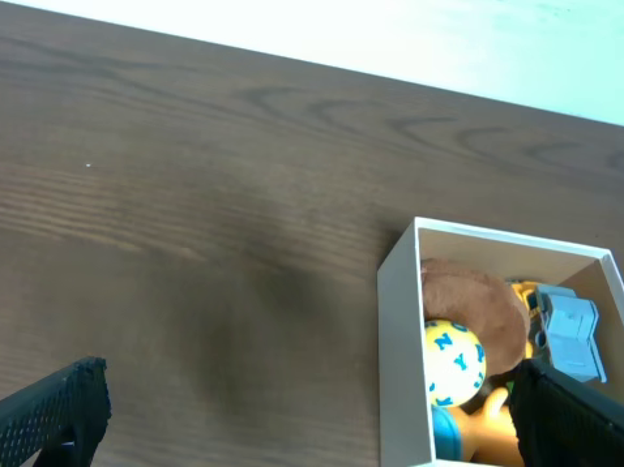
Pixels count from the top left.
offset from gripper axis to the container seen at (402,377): right: 7.5 centimeters, down: 16.8 centimeters
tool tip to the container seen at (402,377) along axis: 17.0 centimeters
